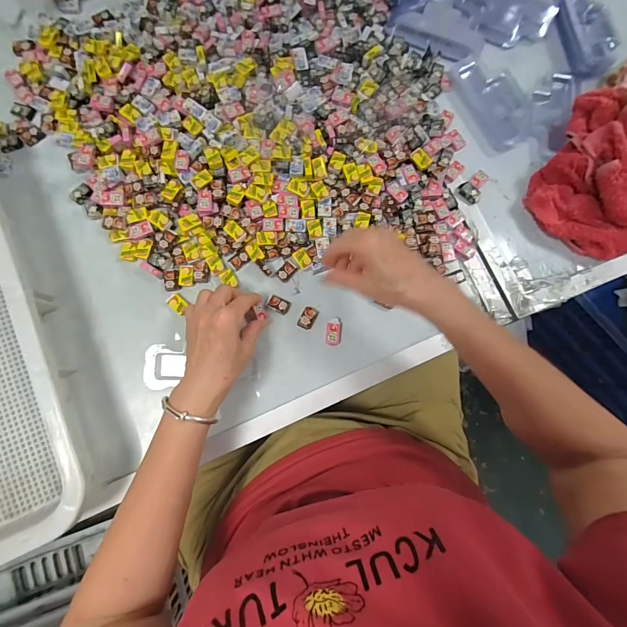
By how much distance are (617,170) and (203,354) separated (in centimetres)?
49.9

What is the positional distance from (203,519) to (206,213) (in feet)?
1.28

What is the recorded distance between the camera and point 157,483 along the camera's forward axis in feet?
0.98

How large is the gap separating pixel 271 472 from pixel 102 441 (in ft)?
0.65

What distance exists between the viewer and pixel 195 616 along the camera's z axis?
220mm

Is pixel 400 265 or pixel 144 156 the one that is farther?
pixel 144 156

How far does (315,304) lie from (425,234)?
169 mm

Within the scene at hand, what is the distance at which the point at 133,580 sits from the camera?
0.27 m

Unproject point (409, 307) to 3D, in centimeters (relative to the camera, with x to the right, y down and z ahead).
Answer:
(9.0, -0.6, 31.8)

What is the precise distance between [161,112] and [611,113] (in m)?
0.58

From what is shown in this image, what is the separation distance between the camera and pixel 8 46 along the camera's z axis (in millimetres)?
476

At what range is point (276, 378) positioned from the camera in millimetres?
428

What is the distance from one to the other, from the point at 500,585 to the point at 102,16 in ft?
2.44

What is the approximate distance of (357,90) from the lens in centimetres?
46.2

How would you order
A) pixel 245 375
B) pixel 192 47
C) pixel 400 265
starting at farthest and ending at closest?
pixel 192 47
pixel 245 375
pixel 400 265

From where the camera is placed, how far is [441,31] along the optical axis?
498 millimetres

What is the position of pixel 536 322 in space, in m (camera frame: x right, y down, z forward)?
(0.554, 0.023, 0.852)

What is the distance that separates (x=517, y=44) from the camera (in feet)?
1.64

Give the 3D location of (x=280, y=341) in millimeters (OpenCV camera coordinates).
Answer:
(-41, 36, 430)

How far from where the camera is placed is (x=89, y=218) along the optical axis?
445 millimetres

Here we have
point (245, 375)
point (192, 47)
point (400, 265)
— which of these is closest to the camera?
point (400, 265)

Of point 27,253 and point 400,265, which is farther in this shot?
point 27,253

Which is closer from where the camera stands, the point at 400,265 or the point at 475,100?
the point at 400,265
